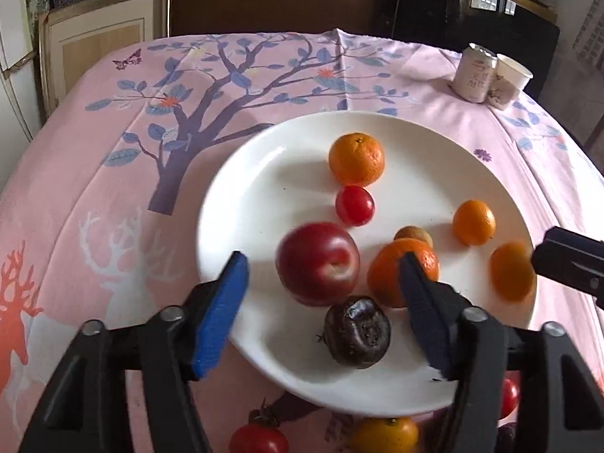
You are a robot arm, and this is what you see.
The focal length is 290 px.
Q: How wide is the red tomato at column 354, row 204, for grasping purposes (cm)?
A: Maybe 3 centimetres.
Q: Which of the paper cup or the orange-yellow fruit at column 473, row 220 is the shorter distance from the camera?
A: Going with the orange-yellow fruit.
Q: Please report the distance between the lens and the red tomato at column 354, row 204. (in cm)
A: Estimated at 21 centimetres.
